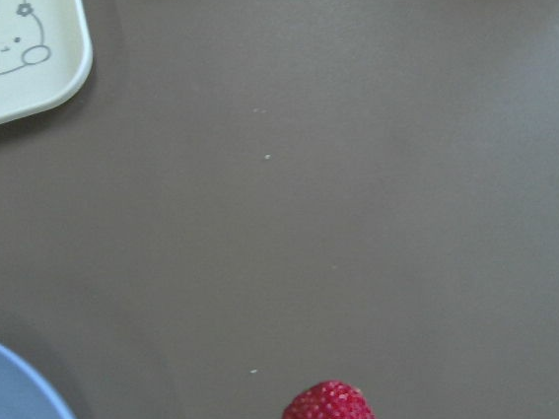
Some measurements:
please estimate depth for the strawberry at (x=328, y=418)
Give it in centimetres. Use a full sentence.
The distance between the lens and the strawberry at (x=328, y=418) is 12.5 cm.
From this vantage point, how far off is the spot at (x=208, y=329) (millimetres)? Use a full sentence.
Measured from the camera, the spot at (x=208, y=329) is 248 mm away.
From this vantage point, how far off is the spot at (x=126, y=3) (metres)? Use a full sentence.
In camera coordinates, the spot at (x=126, y=3) has a depth of 0.290 m.
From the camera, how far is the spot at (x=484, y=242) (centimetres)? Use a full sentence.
The camera is separated from the spot at (x=484, y=242) by 24.1 cm.
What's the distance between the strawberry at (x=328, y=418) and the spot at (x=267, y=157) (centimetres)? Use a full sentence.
Between the strawberry at (x=328, y=418) and the spot at (x=267, y=157), the distance is 16.4 cm.
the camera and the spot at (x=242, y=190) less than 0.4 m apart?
yep
